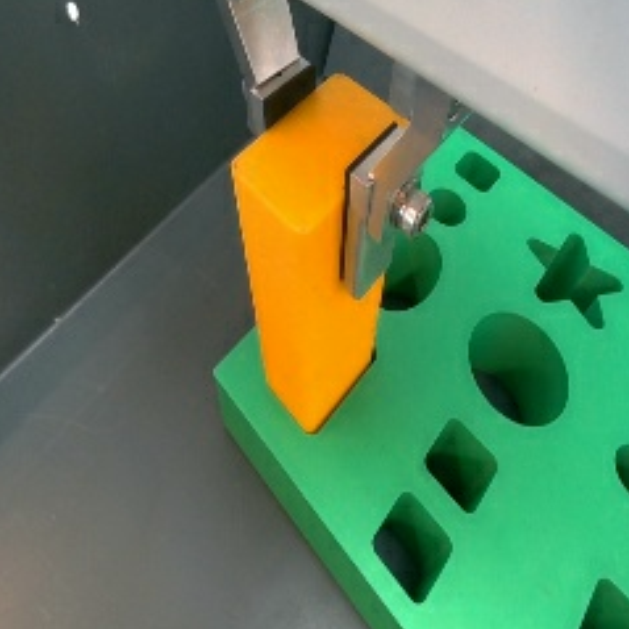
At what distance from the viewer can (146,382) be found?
0.256m

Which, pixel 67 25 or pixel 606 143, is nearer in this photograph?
pixel 606 143

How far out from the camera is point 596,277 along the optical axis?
263 mm

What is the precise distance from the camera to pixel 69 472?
0.229 m

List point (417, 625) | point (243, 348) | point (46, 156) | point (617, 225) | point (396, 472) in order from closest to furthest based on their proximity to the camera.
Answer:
point (417, 625) < point (396, 472) < point (243, 348) < point (46, 156) < point (617, 225)

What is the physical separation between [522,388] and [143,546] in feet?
0.771

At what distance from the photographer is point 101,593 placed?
204mm

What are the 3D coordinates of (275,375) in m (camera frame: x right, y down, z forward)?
(-0.018, 0.021, 0.186)

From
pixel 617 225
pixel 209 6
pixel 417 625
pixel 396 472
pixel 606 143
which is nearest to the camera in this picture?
pixel 606 143

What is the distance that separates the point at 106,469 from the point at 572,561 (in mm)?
239

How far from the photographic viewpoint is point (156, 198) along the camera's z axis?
303 millimetres

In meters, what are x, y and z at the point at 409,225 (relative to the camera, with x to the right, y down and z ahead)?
(0.026, -0.018, 0.113)

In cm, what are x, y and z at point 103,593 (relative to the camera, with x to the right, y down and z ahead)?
(-10.8, 10.8, 20.4)

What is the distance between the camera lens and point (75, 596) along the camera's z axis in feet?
0.665

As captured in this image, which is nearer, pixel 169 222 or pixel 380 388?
pixel 380 388

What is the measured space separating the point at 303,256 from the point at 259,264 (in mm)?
24

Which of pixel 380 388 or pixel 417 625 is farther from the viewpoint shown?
pixel 380 388

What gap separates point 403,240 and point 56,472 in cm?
23.4

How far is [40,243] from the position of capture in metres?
0.248

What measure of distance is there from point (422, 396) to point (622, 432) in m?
0.102

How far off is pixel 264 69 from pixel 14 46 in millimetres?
174

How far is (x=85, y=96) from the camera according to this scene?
0.243m

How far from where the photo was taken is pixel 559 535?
18.7cm
